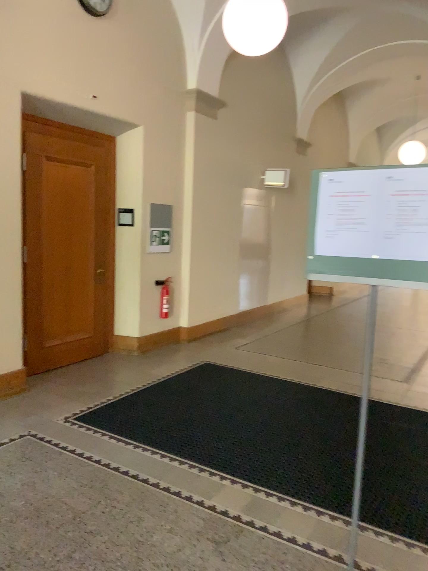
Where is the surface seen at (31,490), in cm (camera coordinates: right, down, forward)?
(-107, 124, 279)

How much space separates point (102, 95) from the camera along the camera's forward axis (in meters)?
4.75

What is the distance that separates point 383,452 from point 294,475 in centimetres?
80

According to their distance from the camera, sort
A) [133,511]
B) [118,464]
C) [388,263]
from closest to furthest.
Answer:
[388,263]
[133,511]
[118,464]

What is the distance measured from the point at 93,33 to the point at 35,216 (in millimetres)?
1865

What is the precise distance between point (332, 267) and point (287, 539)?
5.23 feet

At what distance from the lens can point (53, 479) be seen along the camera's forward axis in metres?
2.92

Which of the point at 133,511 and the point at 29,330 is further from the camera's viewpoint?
the point at 29,330

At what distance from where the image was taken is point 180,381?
4.80 m

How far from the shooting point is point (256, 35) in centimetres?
356

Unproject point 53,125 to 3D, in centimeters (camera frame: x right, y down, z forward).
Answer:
(-157, -151, 468)

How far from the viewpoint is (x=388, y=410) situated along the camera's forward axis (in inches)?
171

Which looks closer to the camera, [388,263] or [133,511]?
[388,263]

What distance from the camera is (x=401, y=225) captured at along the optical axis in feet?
5.08

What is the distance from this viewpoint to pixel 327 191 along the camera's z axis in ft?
5.52

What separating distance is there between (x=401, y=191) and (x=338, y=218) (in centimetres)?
22

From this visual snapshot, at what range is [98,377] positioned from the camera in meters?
4.86

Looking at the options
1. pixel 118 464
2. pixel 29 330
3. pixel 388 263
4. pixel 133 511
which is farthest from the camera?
pixel 29 330

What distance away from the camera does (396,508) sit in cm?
278

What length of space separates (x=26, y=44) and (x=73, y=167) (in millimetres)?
1264

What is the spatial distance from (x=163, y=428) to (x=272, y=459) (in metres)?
0.90

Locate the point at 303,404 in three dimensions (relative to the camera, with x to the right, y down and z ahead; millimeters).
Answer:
(821, 1135, 4344)
